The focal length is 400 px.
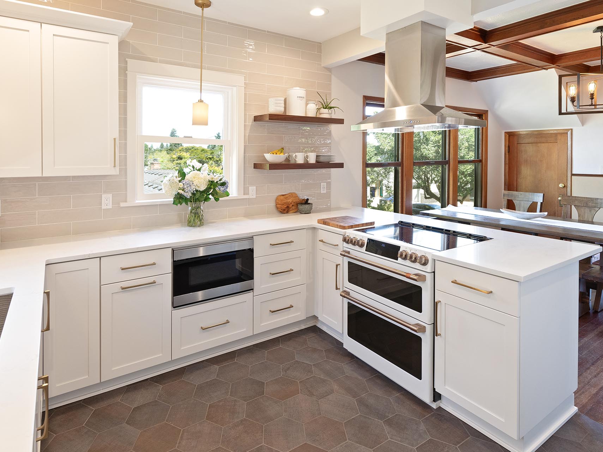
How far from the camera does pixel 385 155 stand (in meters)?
4.58

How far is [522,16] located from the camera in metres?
3.14

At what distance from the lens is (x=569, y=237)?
3433 mm

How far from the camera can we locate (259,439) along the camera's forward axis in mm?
2049

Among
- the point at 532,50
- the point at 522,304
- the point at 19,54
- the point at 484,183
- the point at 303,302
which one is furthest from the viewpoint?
the point at 484,183

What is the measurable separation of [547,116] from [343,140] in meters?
3.18

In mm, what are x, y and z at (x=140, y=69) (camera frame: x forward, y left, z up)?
(2896, 1192, 1155)

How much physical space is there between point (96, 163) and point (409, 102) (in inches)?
80.7

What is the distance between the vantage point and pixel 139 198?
3058 mm

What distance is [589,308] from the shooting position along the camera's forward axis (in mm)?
3825

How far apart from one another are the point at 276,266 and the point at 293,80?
71.6 inches

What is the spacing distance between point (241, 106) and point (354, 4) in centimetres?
119

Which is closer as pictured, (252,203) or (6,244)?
(6,244)

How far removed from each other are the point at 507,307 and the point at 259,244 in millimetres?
1709

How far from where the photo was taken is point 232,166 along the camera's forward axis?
349 centimetres

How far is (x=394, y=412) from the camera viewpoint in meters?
2.28

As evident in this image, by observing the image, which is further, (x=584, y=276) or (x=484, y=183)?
(x=484, y=183)

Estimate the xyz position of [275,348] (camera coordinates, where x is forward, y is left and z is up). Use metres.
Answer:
(3.05, 0.20, -0.94)

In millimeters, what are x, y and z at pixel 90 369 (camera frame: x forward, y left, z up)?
(2314, 1248, -848)

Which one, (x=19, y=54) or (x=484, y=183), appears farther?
(x=484, y=183)

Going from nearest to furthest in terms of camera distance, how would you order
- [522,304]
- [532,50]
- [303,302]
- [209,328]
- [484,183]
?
1. [522,304]
2. [209,328]
3. [303,302]
4. [532,50]
5. [484,183]

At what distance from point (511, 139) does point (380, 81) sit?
2.82m

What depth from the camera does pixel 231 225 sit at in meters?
3.17
